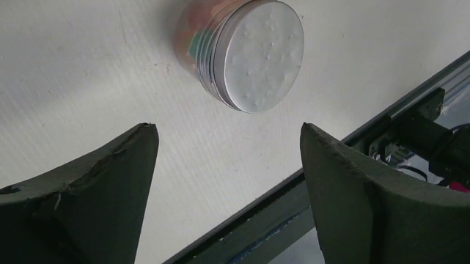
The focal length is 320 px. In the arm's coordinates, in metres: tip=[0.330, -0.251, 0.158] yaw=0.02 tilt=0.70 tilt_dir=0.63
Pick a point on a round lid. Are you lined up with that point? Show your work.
Round lid: pixel (259, 47)
Going straight down, the gripper lands at: (133, 46)
Error right in the picture ≈ 0.069 m
Error up in the picture ≈ 0.006 m
Picture right, in the arm's axes = (cos(yaw), sin(yaw)) = (cos(0.02), sin(0.02)) = (1.000, 0.020)
Picture up, in the arm's axes = (-sin(yaw), cos(yaw)) = (-0.020, 1.000)
Move = error right × picture right + error up × picture up = 0.069 × (1.000, 0.020) + 0.006 × (-0.020, 1.000) = (0.069, 0.007) m
Target = tip + move = (0.330, -0.251) + (0.069, 0.007) = (0.399, -0.244) m
Distance to move = √(0.069² + 0.007²) = 0.069 m
Lined up (within 0.02 m)? 0.069 ≥ 0.02, so no
